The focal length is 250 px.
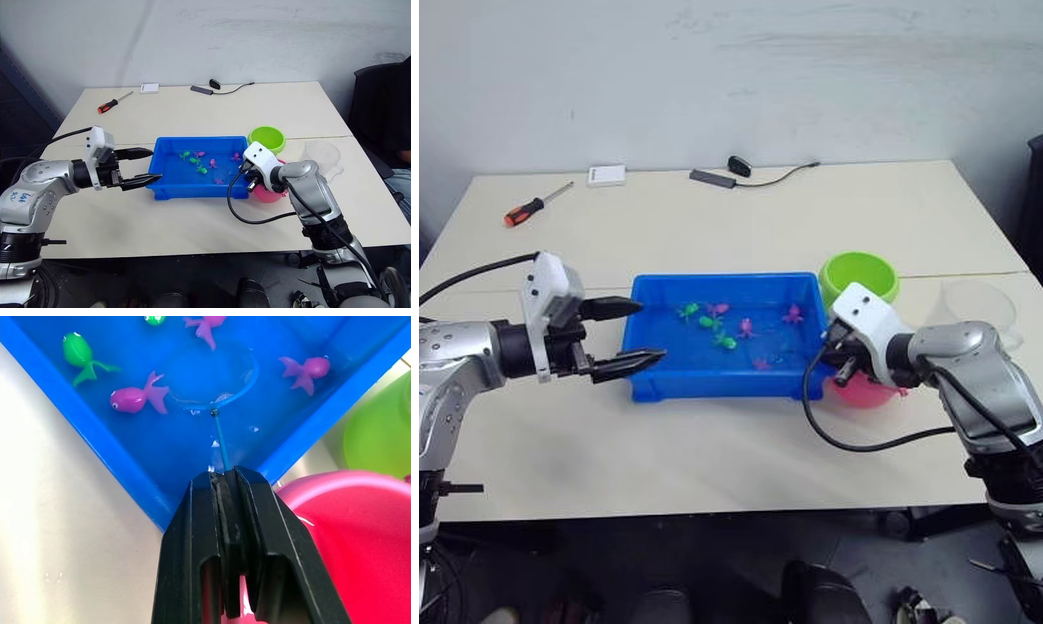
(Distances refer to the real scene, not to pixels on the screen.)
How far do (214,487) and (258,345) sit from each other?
0.17 m

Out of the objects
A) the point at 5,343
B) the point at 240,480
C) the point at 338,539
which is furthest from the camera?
the point at 338,539

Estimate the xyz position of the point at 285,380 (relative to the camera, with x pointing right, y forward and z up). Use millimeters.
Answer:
(62, 196, 69)

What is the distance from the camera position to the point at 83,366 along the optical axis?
18.0 centimetres

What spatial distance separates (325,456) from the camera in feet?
0.63

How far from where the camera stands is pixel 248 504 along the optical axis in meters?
0.07

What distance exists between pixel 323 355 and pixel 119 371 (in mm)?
163

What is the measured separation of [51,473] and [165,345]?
128 millimetres

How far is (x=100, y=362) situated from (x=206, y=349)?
8.1 cm

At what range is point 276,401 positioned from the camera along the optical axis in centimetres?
19.1

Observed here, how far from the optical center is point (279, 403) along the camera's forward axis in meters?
0.19

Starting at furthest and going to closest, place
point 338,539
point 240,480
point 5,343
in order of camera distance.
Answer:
point 338,539
point 5,343
point 240,480

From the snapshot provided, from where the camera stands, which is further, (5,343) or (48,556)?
(48,556)

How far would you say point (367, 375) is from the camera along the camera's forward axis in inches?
5.01

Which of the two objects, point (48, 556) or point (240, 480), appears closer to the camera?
point (240, 480)

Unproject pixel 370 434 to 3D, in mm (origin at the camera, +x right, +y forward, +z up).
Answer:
(112, 169, 24)

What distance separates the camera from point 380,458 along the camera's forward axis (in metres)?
0.16

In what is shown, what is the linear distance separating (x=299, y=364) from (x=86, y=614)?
0.24m

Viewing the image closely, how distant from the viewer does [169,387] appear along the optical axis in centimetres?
18.5

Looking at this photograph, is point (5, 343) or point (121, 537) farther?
point (121, 537)

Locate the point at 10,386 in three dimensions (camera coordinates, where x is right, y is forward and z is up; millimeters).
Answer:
(-149, 189, 63)

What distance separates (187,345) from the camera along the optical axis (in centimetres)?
19.5

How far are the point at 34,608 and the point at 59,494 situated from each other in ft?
0.24
